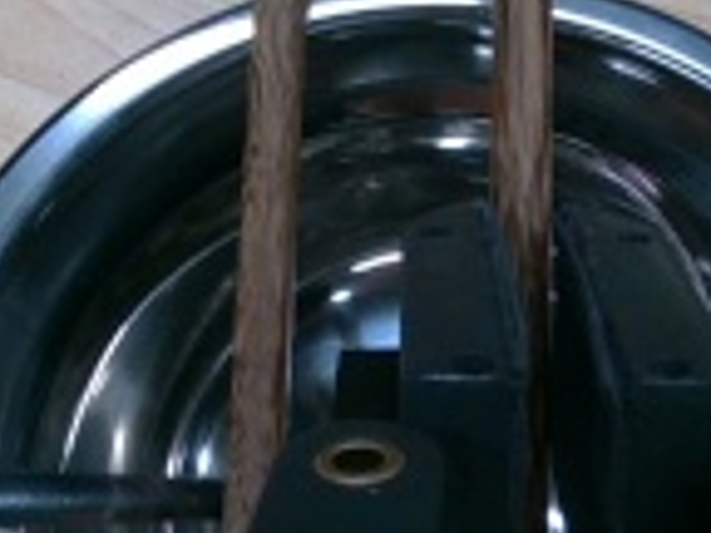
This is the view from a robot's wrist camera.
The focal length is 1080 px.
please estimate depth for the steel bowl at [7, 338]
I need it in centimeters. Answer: 14.3 cm.
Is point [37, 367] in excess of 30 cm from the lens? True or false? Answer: False.
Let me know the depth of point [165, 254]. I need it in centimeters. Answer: 15.8 cm.
